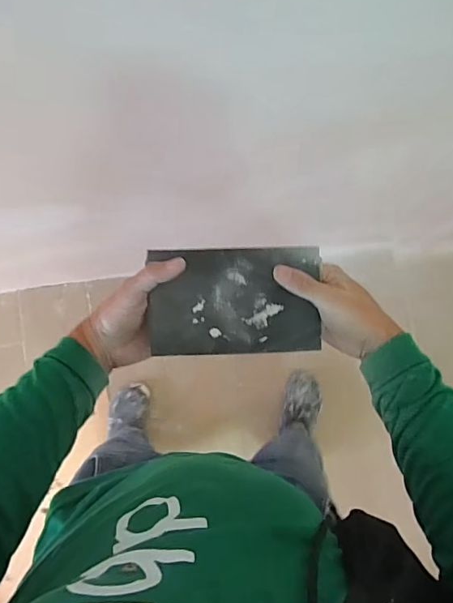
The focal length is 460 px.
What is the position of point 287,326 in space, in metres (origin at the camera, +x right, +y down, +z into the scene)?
(0.067, 0.027, 0.502)

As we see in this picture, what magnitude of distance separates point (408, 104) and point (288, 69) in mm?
465

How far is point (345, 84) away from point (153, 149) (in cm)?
53.6

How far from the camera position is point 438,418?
16.60 inches

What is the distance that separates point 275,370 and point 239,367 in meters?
0.119

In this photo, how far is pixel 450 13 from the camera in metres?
1.174

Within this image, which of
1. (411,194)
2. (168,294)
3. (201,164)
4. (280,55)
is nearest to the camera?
(168,294)

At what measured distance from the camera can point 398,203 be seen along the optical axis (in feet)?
4.645

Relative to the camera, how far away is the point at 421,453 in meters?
0.429

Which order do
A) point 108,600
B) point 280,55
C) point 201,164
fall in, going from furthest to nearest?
point 201,164
point 280,55
point 108,600

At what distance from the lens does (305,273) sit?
1.577 feet

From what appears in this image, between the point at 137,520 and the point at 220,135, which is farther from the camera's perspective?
the point at 220,135

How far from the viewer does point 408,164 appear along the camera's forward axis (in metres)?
1.340

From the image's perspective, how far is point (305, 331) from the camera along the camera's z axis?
1.654 ft

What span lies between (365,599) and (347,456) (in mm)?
1122

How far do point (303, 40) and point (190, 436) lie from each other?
1.126 meters

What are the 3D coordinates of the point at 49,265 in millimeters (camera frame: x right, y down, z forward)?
(-552, -112, 1430)

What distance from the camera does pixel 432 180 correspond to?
1.351 m

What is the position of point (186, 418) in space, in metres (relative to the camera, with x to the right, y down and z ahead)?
(-0.123, 0.365, 1.428)

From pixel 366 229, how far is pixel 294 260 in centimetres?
108.7

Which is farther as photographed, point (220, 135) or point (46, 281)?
point (46, 281)

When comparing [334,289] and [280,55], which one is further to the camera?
[280,55]

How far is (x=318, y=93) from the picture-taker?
1103 mm
